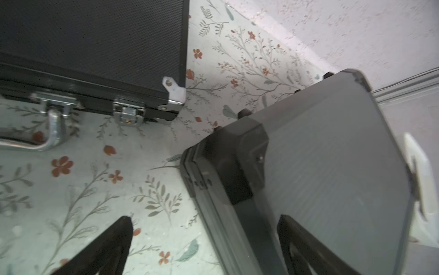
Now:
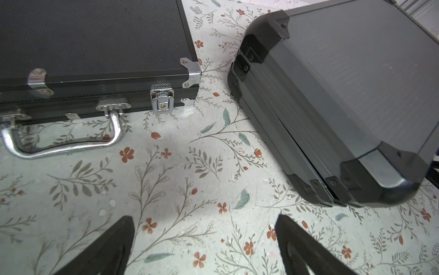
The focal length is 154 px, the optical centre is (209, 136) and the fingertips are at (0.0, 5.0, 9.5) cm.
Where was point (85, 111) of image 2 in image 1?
[15, 94]
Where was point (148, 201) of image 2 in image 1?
[71, 236]
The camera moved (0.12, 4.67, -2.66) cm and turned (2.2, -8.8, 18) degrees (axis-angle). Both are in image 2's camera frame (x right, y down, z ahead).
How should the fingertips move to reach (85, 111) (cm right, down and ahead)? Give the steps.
Match in image 1: (15, 94)
Lens distortion: small
Without the rotation = (15, 94) rotated by (-2.2, 8.8, -18) degrees = (65, 155)
Disparity in y = 155 - 111 = 44 px
Pixels from centre = 155 - 136 = 19 px
Depth = (focal length · move down - pixels from centre · move ahead) / disparity = (154 · 4.67 - 19 · (-2.66)) / 44 = (719.18 - (-50.54)) / 44 = 769.72 / 44 = 17.5 cm
Right of the camera ≈ -14.0 cm
Down from the camera ≈ -2.7 cm
Offset = (right, down, depth) - fingertips = (-14.0, -2.7, 17.5) - (0.0, 5.0, 9.5) = (-14.0, -7.7, 8.0) cm
Between the fingers? no
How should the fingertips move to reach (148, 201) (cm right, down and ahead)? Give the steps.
Match in image 1: (71, 236)
Lens distortion: small
Without the rotation = (71, 236) rotated by (-2.2, 8.8, -18) degrees = (139, 266)
Disparity in y = 266 - 201 = 65 px
Pixels from centre = 266 - 136 = 130 px
Depth = (focal length · move down - pixels from centre · move ahead) / disparity = (154 · 4.67 - 130 · (-2.66)) / 65 = (719.18 - (-345.8)) / 65 = 1064.98 / 65 = 16.4 cm
Right of the camera ≈ -6.4 cm
Down from the camera ≈ 6.5 cm
Offset = (right, down, depth) - fingertips = (-6.4, 6.5, 16.4) - (0.0, 5.0, 9.5) = (-6.4, 1.5, 6.9) cm
Between the fingers? no
